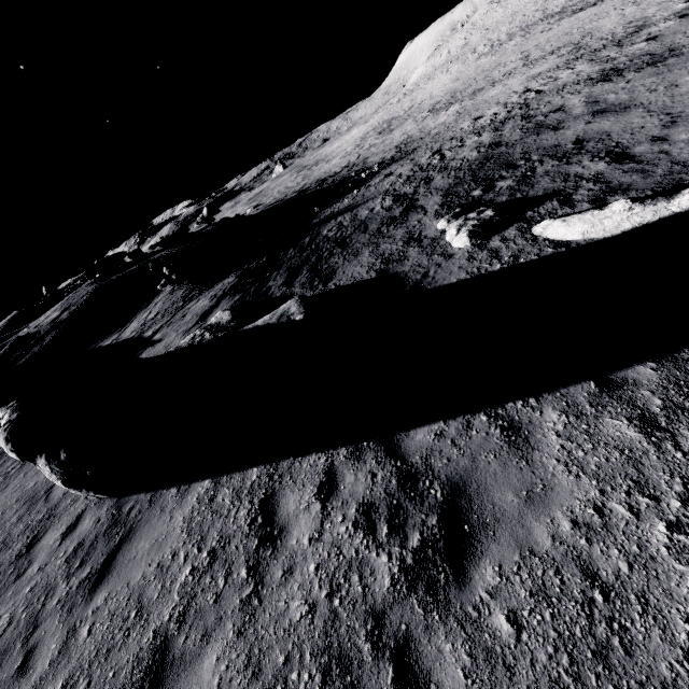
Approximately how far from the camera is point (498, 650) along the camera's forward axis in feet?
10.1

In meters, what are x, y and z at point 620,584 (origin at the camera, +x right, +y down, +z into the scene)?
(2.46, 2.14, 3.07)

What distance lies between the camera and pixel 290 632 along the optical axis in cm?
391

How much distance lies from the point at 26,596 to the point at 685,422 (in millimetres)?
10331

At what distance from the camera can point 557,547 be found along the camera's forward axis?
346cm

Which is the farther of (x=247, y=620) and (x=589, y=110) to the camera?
(x=589, y=110)

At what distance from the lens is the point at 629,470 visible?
369cm

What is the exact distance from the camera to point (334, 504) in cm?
491

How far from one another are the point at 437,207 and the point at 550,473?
10.9 m

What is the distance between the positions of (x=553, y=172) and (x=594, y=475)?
1019cm

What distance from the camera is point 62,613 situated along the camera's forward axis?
18.1ft

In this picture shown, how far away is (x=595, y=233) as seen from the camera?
23.2 feet

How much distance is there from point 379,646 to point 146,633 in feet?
10.9

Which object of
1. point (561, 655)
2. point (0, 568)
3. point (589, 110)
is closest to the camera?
point (561, 655)

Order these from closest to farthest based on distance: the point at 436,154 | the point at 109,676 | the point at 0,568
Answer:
the point at 109,676 → the point at 0,568 → the point at 436,154

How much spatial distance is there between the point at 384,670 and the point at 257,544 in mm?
2322

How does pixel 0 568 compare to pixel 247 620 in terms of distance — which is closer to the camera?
pixel 247 620

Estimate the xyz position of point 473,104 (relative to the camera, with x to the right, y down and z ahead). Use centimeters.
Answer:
(1039, -1935, 2783)

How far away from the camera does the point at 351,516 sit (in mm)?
4664

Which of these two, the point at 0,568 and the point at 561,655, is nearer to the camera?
the point at 561,655

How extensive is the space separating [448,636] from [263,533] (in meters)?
2.80

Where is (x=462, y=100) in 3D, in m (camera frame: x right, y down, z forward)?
(11.09, -22.94, 32.41)

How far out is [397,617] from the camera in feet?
11.8
